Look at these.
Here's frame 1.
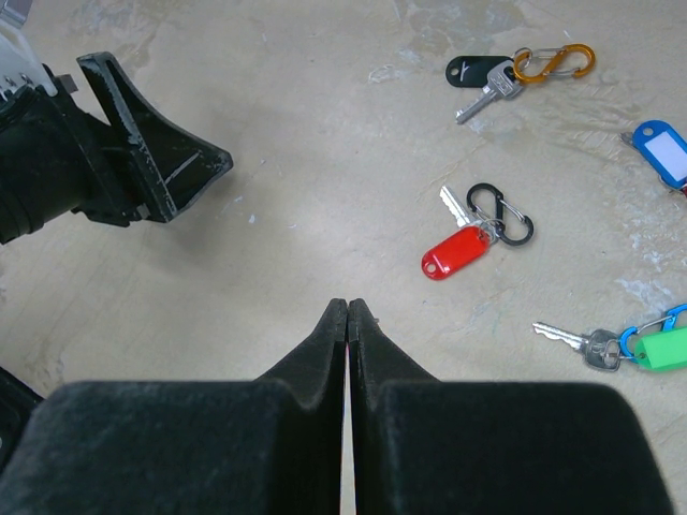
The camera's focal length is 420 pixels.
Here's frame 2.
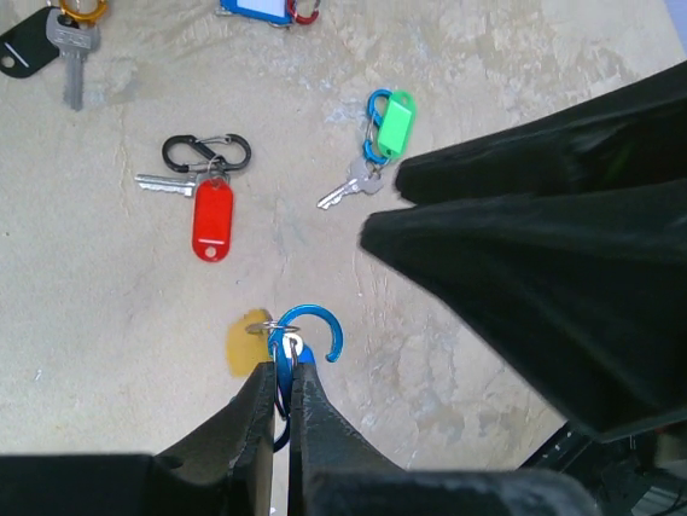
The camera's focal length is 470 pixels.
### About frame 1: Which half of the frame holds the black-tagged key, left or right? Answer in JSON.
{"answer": "right"}

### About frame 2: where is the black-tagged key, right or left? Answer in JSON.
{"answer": "left"}

